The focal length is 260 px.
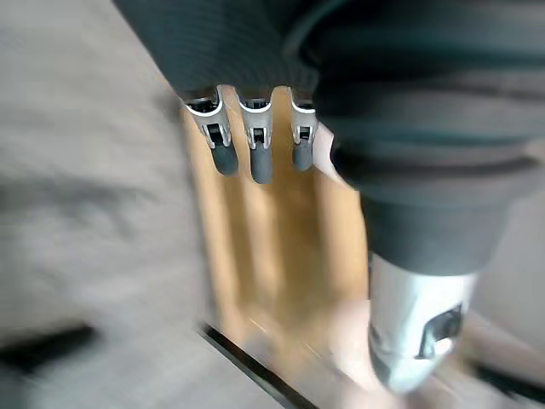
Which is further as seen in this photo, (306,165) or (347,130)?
(306,165)

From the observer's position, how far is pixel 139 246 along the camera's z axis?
22.84 inches

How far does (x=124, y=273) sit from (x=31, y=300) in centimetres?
15.3

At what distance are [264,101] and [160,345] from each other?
2.341 feet

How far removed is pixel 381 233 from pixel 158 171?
2.052ft

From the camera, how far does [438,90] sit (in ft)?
0.146

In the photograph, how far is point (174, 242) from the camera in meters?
0.636

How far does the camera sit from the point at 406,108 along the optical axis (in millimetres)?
47

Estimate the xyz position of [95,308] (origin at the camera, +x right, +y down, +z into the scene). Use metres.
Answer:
(-0.381, 0.197, 0.527)

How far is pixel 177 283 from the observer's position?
647 mm

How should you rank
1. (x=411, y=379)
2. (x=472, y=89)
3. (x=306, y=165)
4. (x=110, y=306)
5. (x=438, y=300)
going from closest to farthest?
1. (x=472, y=89)
2. (x=438, y=300)
3. (x=411, y=379)
4. (x=306, y=165)
5. (x=110, y=306)

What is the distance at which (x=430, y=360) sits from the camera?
0.086 metres

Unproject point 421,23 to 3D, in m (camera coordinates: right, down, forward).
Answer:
(0.021, -0.029, 0.039)

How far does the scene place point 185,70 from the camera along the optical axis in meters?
0.066

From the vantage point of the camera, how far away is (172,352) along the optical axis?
649 mm

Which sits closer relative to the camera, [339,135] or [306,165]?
[339,135]

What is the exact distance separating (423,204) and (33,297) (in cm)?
63.9

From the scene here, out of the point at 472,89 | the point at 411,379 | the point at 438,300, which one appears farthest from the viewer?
the point at 411,379

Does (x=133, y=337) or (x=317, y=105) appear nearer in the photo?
(x=317, y=105)

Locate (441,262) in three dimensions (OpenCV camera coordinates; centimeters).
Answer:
(3.8, 1.2, 6.1)

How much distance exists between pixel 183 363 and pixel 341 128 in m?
0.789

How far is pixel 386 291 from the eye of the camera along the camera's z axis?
7.7 centimetres

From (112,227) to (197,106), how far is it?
556mm
